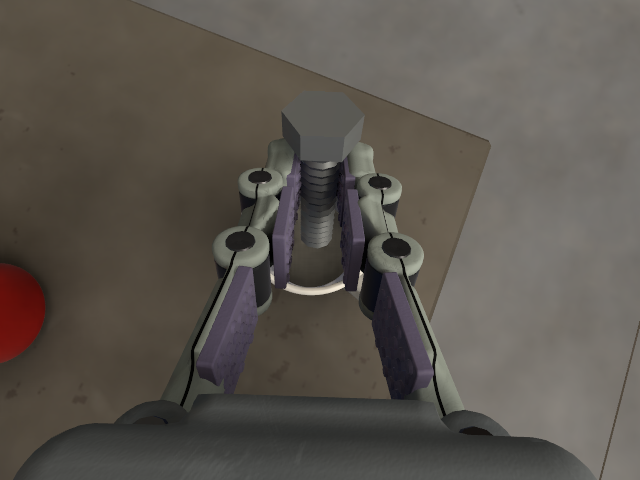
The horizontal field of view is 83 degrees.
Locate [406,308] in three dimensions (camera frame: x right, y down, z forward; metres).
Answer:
(0.020, 0.016, 0.083)

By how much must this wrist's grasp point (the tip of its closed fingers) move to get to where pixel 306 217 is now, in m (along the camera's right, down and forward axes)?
(-0.006, 0.010, 0.021)

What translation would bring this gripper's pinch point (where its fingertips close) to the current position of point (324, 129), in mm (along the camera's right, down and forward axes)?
(2, -16, -21)

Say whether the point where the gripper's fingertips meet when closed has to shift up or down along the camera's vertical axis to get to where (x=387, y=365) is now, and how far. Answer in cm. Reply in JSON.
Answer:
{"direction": "down", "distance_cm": 5.0}

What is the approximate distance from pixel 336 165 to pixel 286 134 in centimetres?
2.3

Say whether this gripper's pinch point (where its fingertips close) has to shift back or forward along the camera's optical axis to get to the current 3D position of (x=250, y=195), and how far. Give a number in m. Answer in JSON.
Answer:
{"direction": "back", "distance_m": 0.022}

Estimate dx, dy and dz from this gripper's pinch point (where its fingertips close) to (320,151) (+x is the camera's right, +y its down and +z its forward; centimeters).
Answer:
(0.0, -1.0, -1.8)

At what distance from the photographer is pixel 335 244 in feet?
0.955

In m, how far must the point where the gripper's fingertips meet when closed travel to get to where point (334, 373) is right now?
0.190

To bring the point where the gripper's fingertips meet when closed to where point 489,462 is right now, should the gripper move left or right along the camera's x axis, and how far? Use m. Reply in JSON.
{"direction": "right", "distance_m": 0.022}

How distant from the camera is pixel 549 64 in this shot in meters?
1.312

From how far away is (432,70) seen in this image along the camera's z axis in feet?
4.243

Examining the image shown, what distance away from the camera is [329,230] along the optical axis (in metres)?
0.171

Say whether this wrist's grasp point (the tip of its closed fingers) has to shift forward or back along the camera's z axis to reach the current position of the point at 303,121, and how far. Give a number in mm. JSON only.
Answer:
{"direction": "back", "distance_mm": 19}

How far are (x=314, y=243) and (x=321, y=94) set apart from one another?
7.0 cm

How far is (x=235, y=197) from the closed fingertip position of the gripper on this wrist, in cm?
17.8

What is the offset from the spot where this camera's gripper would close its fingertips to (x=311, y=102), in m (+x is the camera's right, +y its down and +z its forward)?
(-0.003, -0.028, -0.013)

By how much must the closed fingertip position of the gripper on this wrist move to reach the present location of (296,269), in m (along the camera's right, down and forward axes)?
(-0.018, 0.043, 0.148)

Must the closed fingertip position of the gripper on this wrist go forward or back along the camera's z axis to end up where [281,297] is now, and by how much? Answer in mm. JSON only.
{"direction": "forward", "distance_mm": 152}
